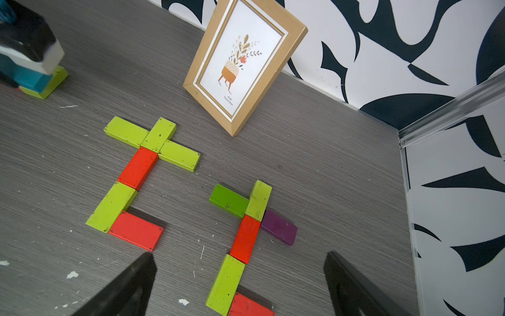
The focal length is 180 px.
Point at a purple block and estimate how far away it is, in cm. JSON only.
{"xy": [276, 225], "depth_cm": 28.1}
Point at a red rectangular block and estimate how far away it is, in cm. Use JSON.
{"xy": [244, 241], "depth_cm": 25.8}
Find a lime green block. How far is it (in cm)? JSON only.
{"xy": [220, 299], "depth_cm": 22.5}
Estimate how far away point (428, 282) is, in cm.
34.1
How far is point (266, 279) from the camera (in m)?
0.255
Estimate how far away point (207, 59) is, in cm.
31.2
